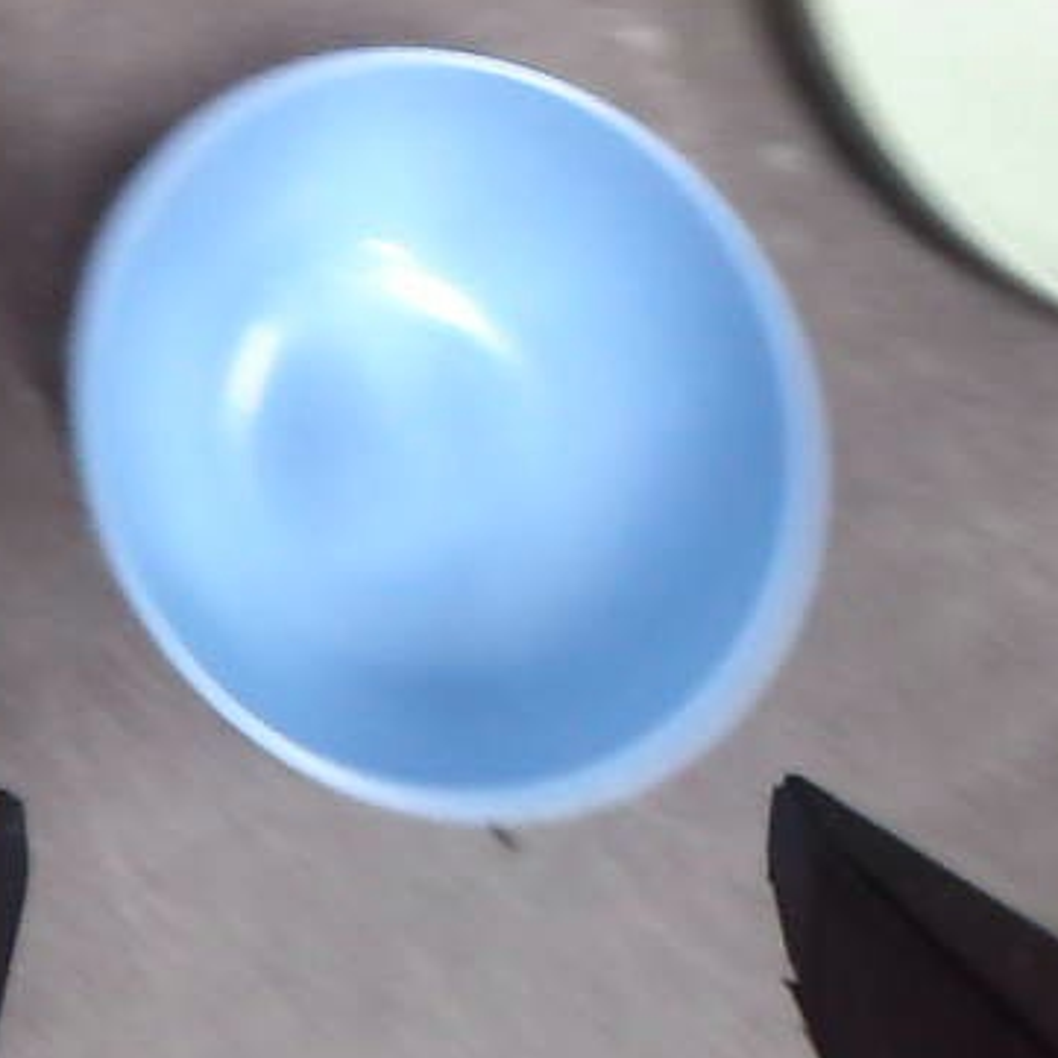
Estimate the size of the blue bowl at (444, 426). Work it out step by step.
True span ≈ 14.4 cm
Opposite edges: (223, 93), (675, 771)
Span in pixels = √((675 − 223)² + (771 − 93)²) = 815 px
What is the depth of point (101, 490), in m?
0.219
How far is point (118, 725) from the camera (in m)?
0.266
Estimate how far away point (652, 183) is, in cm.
26.3
